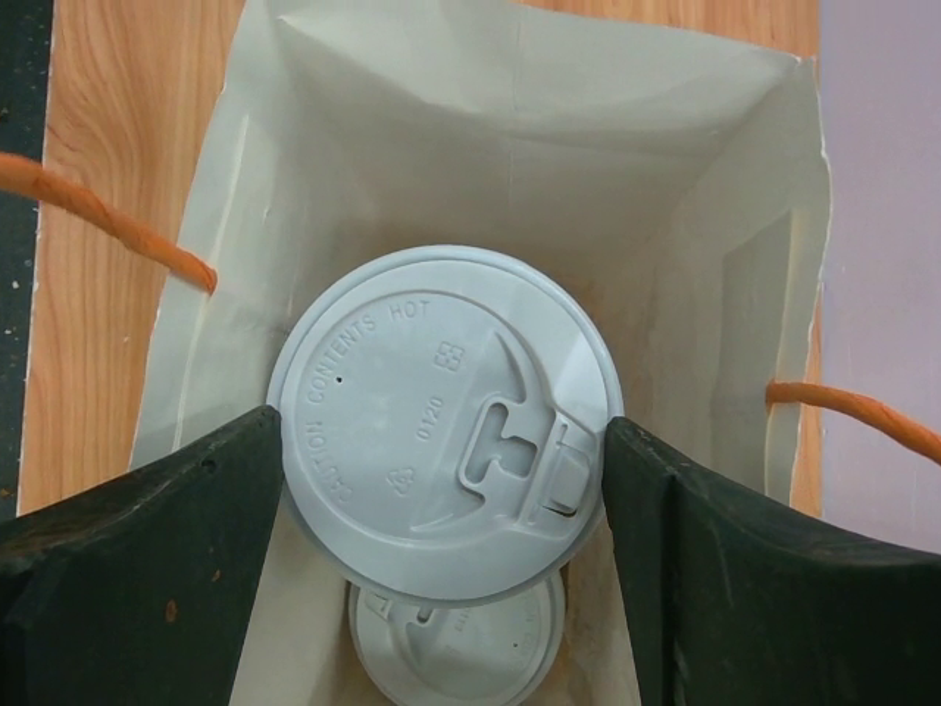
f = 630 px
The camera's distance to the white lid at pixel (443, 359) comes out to 0.147 m.
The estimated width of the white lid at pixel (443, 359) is 0.078 m.
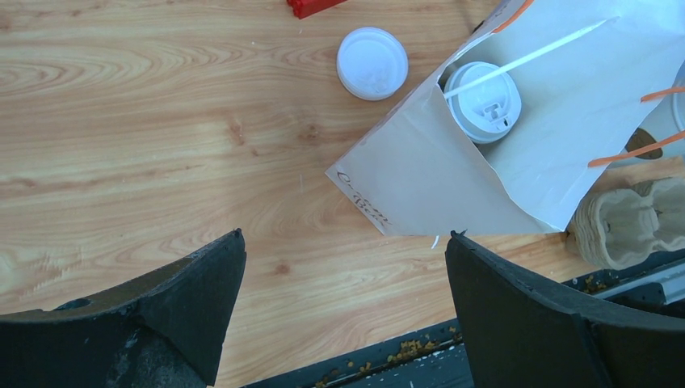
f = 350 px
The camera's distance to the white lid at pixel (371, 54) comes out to 0.450 m.
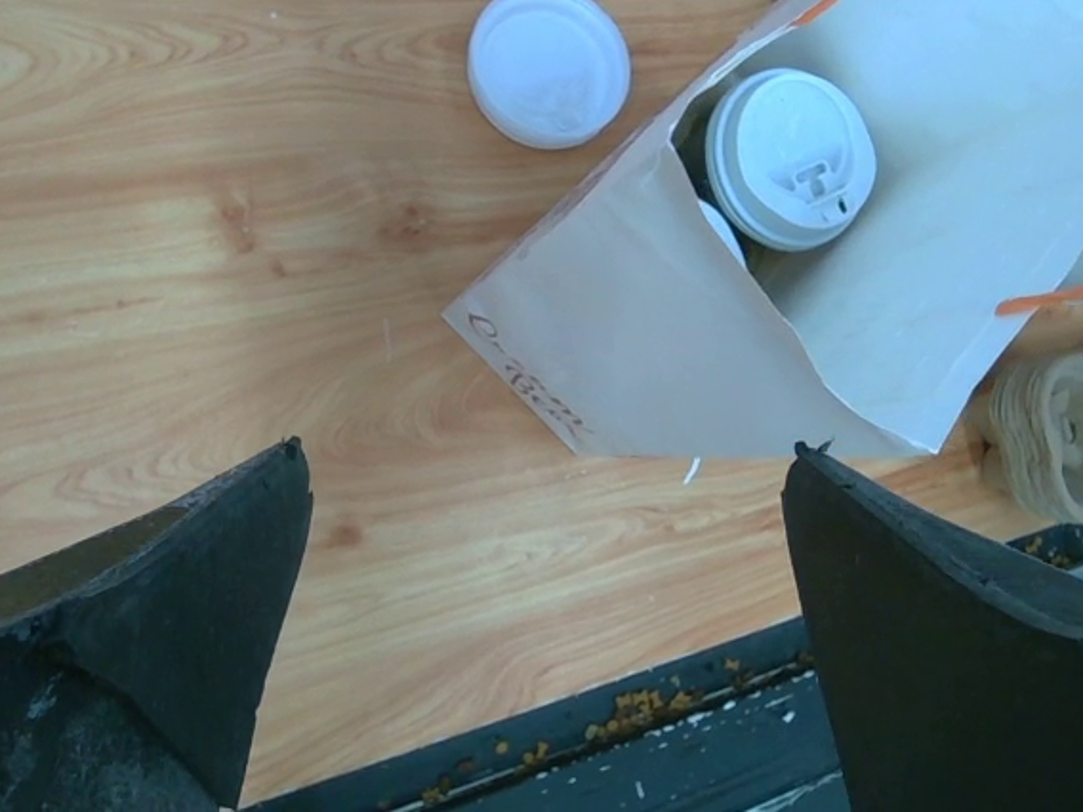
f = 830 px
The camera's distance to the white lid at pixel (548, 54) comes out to 0.467 m.
